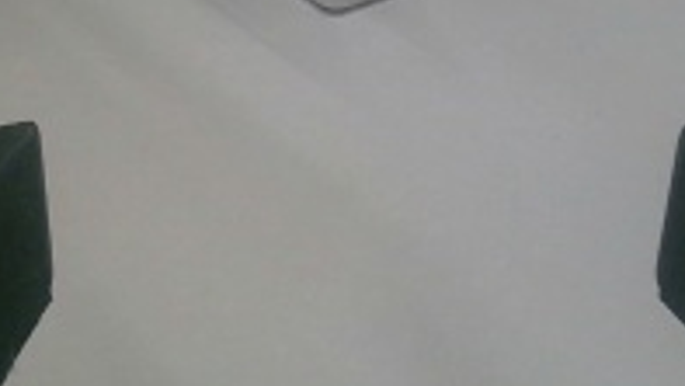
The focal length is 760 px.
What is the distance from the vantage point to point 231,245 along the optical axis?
22.3 cm

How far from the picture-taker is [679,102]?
320 mm

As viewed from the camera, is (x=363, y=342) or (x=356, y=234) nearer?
(x=363, y=342)

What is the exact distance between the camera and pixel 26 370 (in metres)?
0.18

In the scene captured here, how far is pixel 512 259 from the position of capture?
0.780 feet

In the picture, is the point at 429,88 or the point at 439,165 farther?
the point at 429,88

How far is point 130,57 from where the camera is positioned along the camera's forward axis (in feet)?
0.93

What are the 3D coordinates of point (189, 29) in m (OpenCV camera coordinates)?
(-0.063, -0.068, 0.304)

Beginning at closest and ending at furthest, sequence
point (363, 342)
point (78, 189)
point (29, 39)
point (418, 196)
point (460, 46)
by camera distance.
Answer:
point (363, 342) → point (78, 189) → point (418, 196) → point (29, 39) → point (460, 46)

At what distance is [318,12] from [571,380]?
191mm

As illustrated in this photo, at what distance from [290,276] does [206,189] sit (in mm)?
42

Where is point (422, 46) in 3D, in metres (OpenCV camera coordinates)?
(0.034, -0.062, 0.322)

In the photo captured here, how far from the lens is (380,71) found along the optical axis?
0.994 feet

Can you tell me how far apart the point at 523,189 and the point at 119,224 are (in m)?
0.13

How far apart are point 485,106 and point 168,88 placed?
0.398ft

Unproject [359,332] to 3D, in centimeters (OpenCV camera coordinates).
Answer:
(0.4, 3.7, 20.8)

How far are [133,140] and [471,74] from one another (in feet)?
0.46

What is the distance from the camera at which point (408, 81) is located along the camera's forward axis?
0.30 metres

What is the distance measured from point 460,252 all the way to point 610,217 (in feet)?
0.19

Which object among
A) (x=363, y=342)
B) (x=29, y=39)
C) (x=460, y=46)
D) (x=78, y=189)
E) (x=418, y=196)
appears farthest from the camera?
(x=460, y=46)

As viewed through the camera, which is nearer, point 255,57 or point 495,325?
point 495,325

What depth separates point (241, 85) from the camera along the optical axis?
281 millimetres

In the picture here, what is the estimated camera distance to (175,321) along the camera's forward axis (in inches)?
7.89
